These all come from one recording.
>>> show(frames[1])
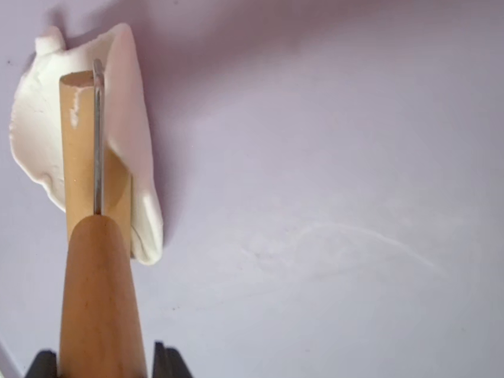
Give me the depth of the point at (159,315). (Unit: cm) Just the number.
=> 22.2
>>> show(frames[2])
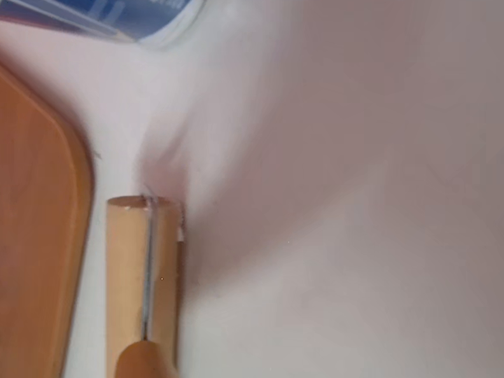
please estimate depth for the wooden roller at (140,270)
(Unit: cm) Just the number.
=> 16.5
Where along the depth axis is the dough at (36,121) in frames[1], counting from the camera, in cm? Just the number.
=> 17.4
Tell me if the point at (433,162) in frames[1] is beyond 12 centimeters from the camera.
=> yes
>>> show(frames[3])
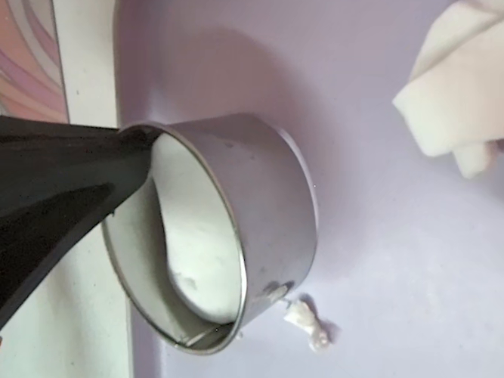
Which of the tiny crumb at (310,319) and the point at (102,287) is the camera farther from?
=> point at (102,287)
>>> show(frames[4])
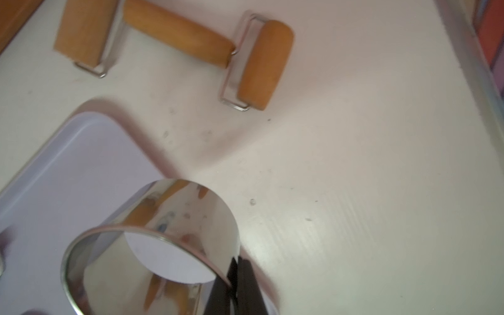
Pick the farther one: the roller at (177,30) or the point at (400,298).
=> point at (400,298)
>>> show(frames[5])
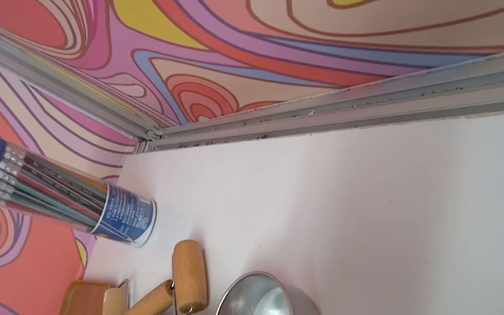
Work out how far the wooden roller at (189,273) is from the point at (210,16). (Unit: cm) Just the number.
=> 21.3
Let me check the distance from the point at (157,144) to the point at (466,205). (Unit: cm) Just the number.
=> 48.4
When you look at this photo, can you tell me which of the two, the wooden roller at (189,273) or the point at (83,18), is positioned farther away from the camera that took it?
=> point at (83,18)
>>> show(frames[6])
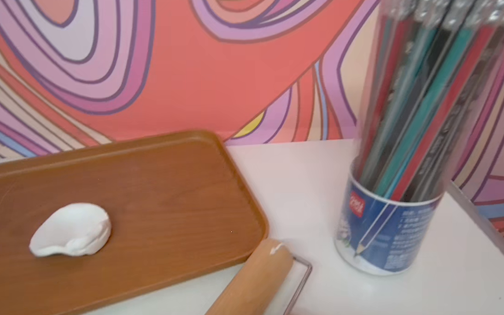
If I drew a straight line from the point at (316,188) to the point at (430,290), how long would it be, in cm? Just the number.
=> 14.5
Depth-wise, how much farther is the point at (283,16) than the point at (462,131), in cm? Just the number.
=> 19.7
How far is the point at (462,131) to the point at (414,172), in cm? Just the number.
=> 3.4
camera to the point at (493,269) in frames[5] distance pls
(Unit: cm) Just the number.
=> 15.6
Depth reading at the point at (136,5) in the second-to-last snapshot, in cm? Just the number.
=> 28.2
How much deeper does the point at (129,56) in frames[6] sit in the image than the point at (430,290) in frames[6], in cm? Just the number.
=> 16.3
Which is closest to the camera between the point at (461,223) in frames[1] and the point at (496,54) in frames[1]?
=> point at (496,54) in frames[1]
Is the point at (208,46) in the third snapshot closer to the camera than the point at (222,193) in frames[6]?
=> yes
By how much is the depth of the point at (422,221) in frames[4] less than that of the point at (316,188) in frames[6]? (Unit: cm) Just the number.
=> 13.1
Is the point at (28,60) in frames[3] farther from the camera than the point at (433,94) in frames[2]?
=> yes
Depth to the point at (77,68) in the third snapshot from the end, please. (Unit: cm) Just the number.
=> 18.1
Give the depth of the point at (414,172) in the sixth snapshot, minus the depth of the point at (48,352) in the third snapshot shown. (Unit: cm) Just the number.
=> -14.3
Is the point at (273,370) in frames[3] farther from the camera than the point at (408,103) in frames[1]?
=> yes
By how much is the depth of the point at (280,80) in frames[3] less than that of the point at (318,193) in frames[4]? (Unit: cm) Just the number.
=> 2.6
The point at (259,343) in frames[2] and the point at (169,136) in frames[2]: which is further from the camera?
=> point at (169,136) in frames[2]
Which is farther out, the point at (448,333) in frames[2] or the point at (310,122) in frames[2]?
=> point at (310,122) in frames[2]
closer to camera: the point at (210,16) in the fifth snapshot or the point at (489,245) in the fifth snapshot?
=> point at (489,245) in the fifth snapshot
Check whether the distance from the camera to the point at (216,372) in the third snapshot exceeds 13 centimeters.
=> yes
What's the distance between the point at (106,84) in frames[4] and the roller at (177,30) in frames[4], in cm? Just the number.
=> 8.4
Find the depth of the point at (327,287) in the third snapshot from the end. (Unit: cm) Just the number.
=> 20.9
